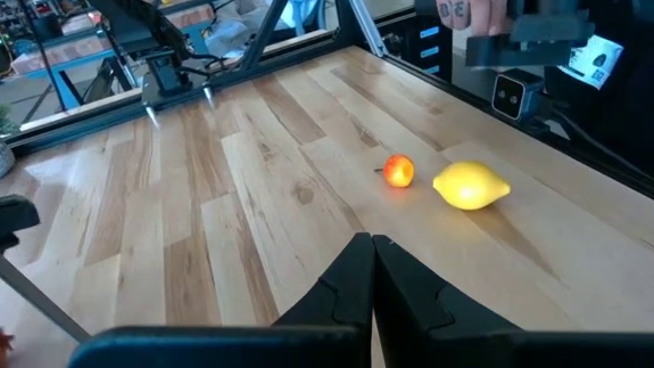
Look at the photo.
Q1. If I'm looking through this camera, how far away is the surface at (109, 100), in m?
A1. About 0.784 m from the camera.

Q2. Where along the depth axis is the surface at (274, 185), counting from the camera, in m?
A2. Looks like 0.429 m.

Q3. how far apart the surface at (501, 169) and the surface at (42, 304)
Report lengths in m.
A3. 0.391 m or so.

